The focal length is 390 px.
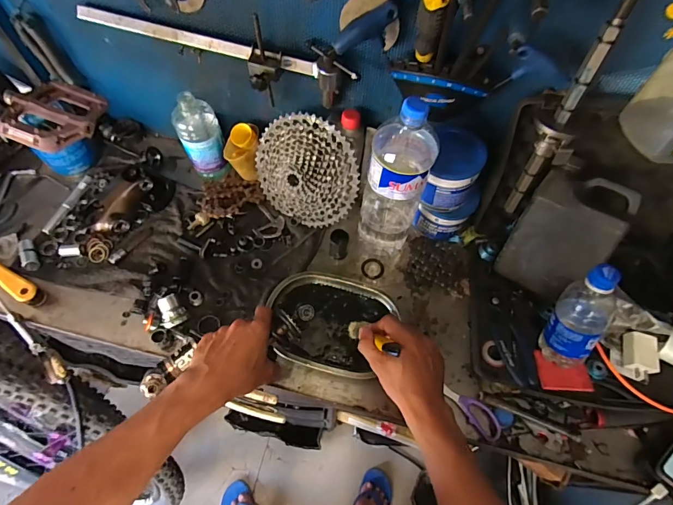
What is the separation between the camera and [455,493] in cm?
40.3

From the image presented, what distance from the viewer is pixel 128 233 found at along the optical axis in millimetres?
710

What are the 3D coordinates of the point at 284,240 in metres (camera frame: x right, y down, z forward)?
(-0.095, -0.022, 0.709)

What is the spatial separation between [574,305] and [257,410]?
66.4 cm

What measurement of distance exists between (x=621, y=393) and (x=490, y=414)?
0.614ft

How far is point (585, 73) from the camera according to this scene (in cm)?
44.5

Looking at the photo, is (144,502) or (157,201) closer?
(157,201)

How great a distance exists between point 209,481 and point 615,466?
3.753 ft

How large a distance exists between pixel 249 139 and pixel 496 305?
50.7cm

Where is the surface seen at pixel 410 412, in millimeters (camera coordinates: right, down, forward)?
(89, 192, 463)

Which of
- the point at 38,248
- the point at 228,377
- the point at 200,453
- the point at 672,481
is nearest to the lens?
the point at 228,377

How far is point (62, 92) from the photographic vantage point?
0.508 meters

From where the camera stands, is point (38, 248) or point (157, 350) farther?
point (38, 248)

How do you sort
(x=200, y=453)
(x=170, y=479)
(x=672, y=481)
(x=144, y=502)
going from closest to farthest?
1. (x=672, y=481)
2. (x=170, y=479)
3. (x=144, y=502)
4. (x=200, y=453)

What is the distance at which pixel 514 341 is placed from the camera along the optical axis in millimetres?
580

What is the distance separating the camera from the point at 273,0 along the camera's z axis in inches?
20.55

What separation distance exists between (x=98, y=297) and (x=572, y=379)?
0.743 m

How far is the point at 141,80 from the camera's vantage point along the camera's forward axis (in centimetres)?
70.7

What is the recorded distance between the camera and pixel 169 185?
0.743 m

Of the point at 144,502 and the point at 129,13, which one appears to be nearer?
the point at 129,13

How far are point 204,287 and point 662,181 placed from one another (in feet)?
2.451

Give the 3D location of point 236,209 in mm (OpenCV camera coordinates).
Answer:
(-180, -78, 704)

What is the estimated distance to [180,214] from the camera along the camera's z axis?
0.729 meters
